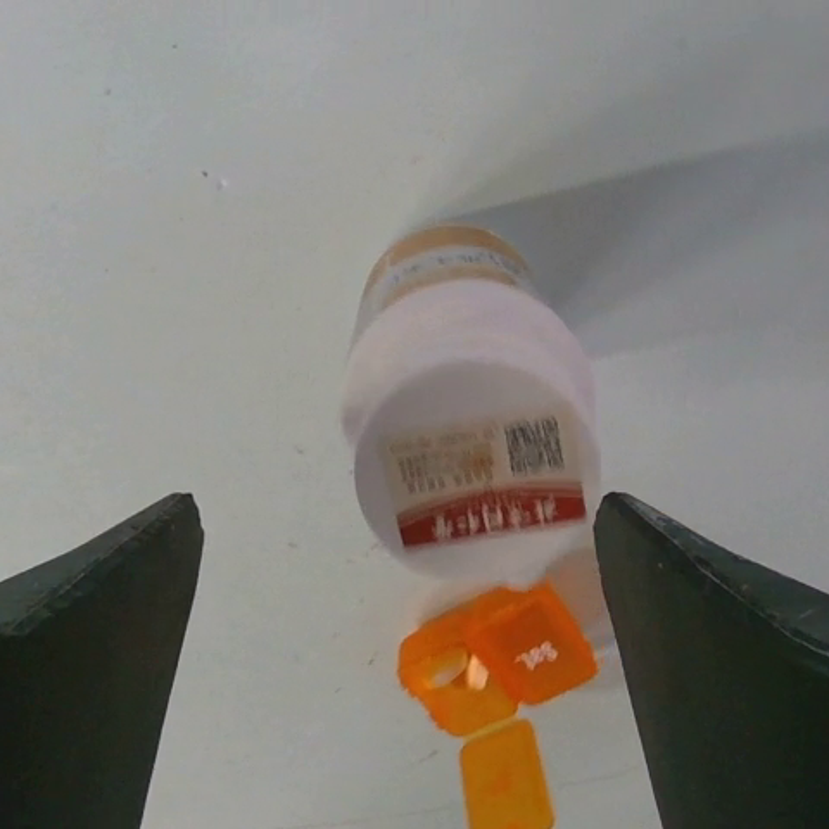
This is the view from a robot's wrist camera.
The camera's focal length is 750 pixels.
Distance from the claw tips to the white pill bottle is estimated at 4.4 cm.
